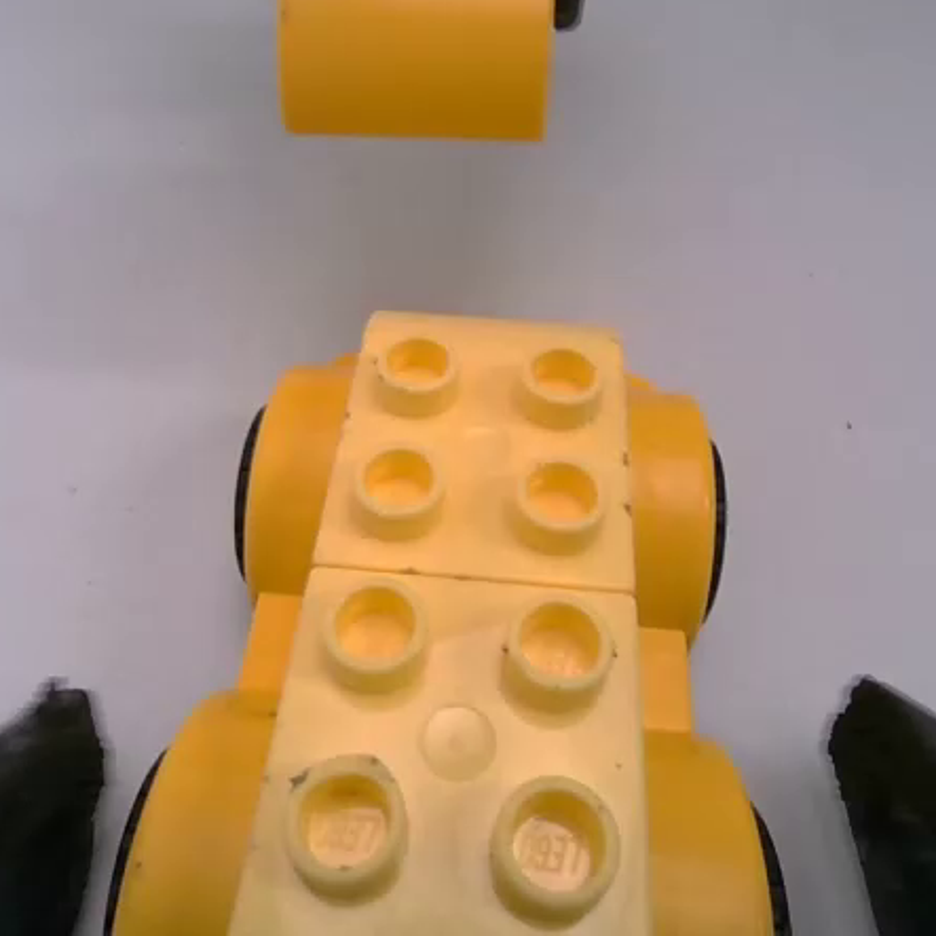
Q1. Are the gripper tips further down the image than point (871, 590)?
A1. yes

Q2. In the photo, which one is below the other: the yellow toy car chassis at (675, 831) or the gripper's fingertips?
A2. the yellow toy car chassis at (675, 831)

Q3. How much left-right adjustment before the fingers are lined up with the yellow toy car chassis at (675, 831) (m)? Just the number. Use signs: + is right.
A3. +0.020

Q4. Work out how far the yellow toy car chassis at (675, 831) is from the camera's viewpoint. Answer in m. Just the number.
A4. 0.073

